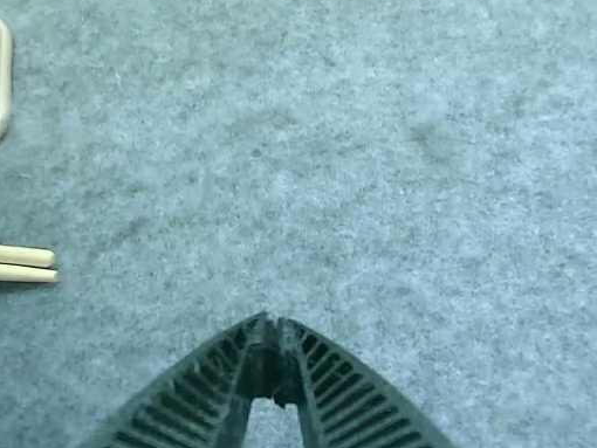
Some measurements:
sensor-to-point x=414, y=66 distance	21.8 centimetres.
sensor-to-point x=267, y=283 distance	17.6 centimetres.
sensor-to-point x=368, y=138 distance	20.1 centimetres.
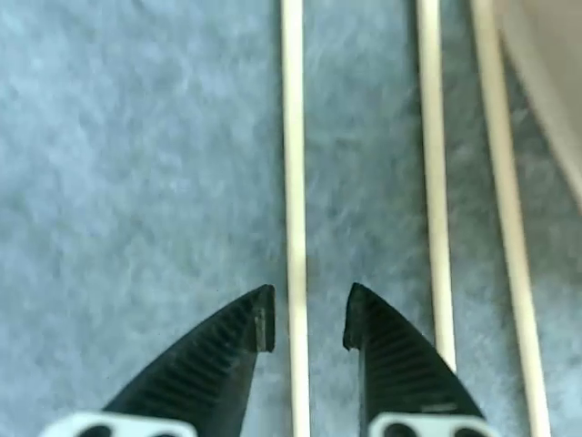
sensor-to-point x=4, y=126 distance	11.6 centimetres.
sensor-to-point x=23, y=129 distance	11.6 centimetres.
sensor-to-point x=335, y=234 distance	12.8 centimetres.
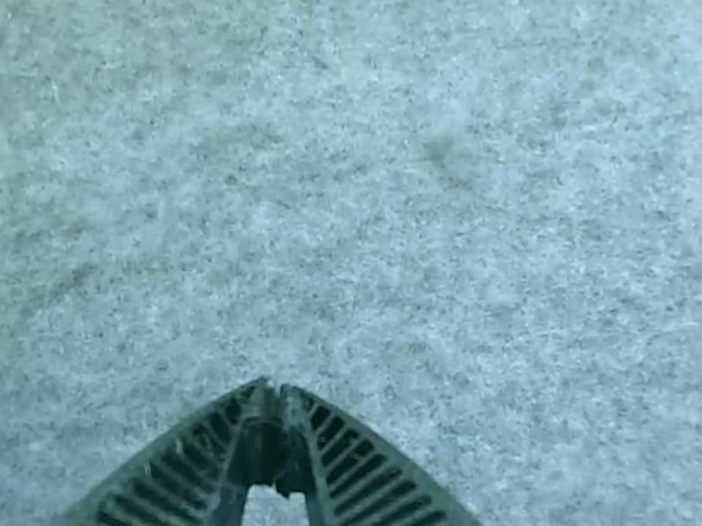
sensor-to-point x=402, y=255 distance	18.9 centimetres.
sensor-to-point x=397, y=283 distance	18.5 centimetres.
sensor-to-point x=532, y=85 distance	22.0 centimetres.
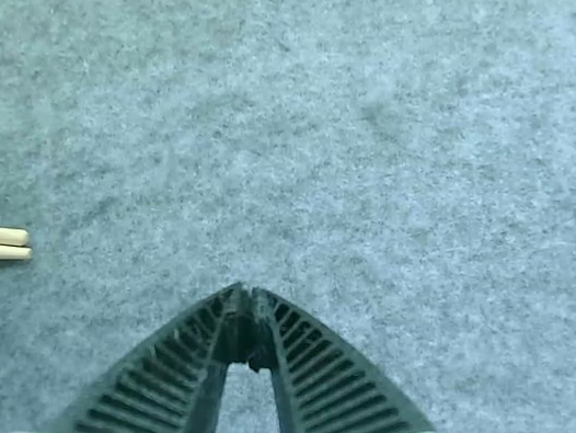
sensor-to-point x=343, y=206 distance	18.5 centimetres.
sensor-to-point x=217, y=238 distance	17.9 centimetres.
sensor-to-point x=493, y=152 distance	19.7 centimetres.
